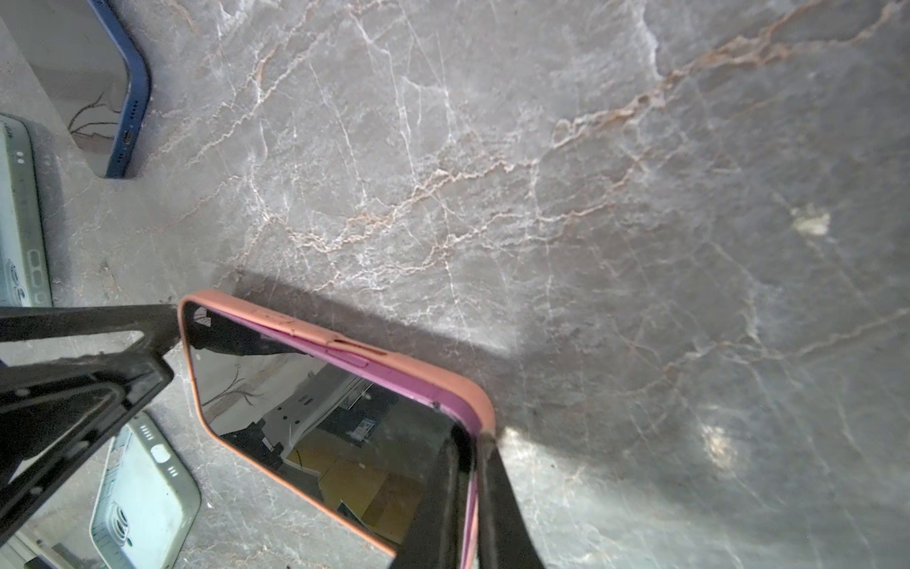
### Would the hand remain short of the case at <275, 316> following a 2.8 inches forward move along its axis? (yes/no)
No.

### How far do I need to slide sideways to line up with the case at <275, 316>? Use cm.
That's 7.6 centimetres left.

